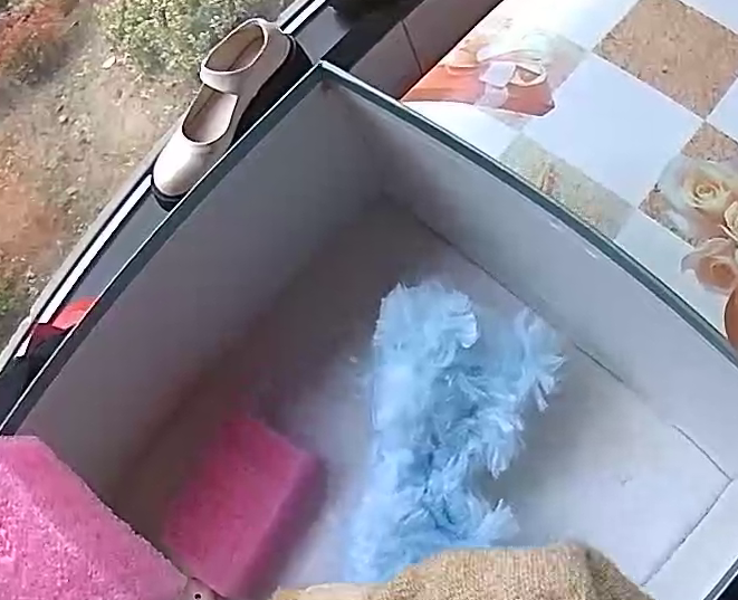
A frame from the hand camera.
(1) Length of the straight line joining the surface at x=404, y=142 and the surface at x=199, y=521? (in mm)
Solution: 168
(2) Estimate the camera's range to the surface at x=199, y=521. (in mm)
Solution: 266
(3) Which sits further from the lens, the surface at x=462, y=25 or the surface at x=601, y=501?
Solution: surface at x=462, y=25
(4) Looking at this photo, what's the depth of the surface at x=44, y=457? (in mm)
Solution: 169
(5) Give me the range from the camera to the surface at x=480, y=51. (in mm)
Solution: 340
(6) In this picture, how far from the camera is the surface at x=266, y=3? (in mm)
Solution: 1520
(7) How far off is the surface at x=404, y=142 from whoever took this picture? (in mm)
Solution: 240
